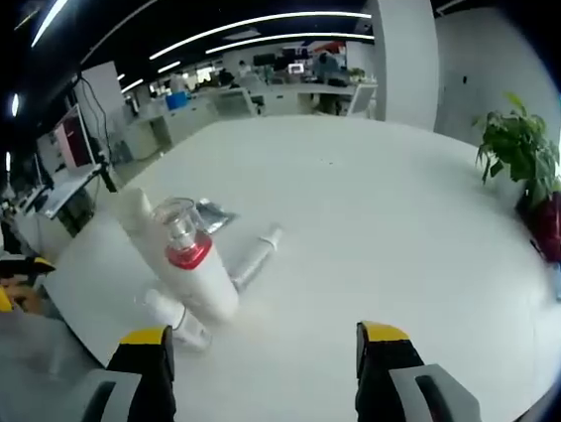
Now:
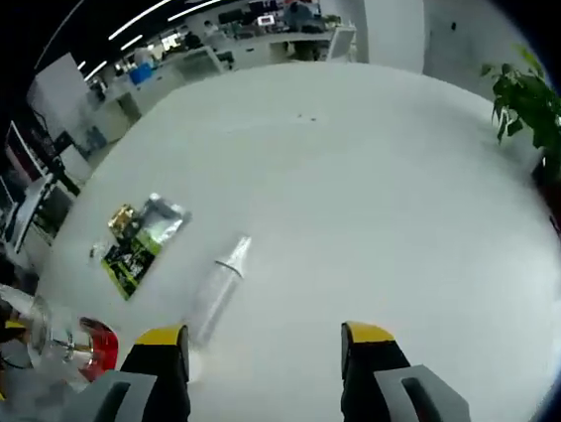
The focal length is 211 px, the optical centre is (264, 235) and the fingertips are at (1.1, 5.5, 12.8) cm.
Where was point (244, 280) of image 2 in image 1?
[274, 257]
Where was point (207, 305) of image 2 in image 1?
[245, 267]
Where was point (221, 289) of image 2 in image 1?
[260, 257]
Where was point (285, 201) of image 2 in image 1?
[309, 213]
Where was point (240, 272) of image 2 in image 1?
[275, 248]
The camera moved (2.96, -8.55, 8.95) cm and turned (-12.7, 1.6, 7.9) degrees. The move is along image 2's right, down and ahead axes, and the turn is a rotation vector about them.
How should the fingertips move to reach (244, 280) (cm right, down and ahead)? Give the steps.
In image 1: (274, 257)
Lens distortion: small
Corrected for the turn = (274, 257) rotated by (12.7, -1.6, -7.9) degrees = (268, 209)
Disparity in y = 209 - 280 = -71 px
Pixels from centre = 209 - 235 = -26 px
Depth = (focal length * move down - pixels from centre * move ahead) / disparity = (211 * (-8.55) - (-26) * 8.95) / (-71) = (-1804.05 - (-232.7)) / (-71) = -1571.35 / (-71) = 22.1 cm
Right of the camera: about -2.1 cm
Down from the camera: about 4.9 cm
Offset = (right, down, depth) - fingertips = (-2.1, 4.9, 22.1) - (1.1, 5.5, 12.8) = (-3.2, -0.6, 9.3) cm
Between the fingers? no
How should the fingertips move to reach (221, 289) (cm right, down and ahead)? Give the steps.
In image 1: (260, 257)
Lens distortion: small
Corrected for the turn = (260, 257) rotated by (12.7, -1.6, -7.9) degrees = (254, 211)
Disparity in y = 211 - 289 = -78 px
Pixels from centre = 211 - 235 = -24 px
Depth = (focal length * move down - pixels from centre * move ahead) / disparity = (211 * (-8.55) - (-24) * 8.95) / (-78) = (-1804.05 - (-214.8)) / (-78) = -1589.25 / (-78) = 20.4 cm
Right of the camera: about -4.3 cm
Down from the camera: about 5.4 cm
Offset = (right, down, depth) - fingertips = (-4.3, 5.4, 20.4) - (1.1, 5.5, 12.8) = (-5.4, -0.1, 7.6) cm
Between the fingers? no
